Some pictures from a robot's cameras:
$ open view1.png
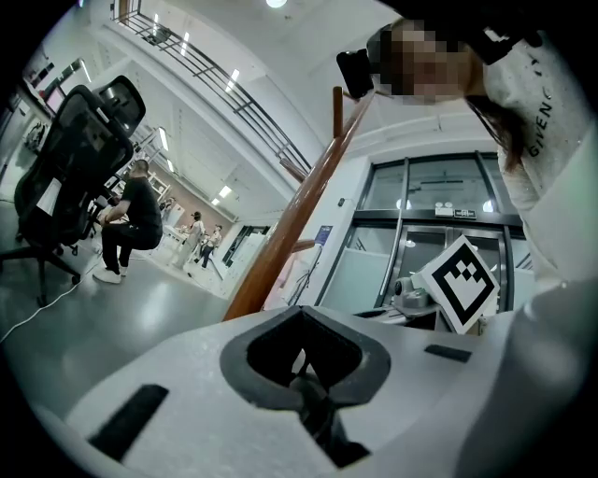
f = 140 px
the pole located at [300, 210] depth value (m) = 0.16
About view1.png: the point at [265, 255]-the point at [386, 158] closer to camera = point at [265, 255]
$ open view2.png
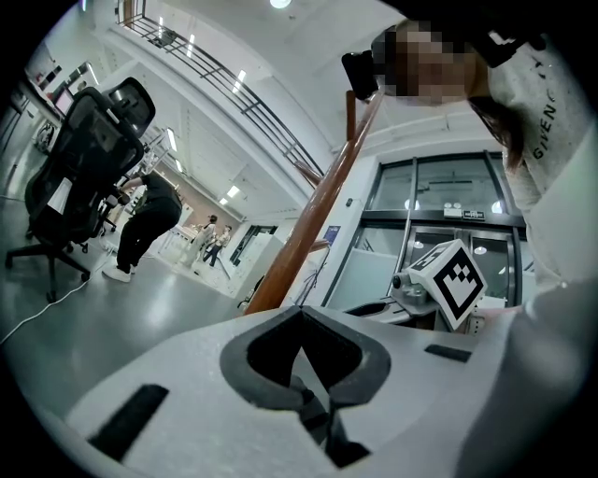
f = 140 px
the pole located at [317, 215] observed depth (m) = 0.17
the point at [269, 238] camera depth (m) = 3.09
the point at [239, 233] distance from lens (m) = 5.75
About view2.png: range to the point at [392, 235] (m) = 2.28
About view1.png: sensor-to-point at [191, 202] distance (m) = 4.90
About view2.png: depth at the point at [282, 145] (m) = 2.91
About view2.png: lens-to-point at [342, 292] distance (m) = 2.32
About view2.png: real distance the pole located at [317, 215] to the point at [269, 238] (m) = 3.00
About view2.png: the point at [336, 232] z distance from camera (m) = 2.69
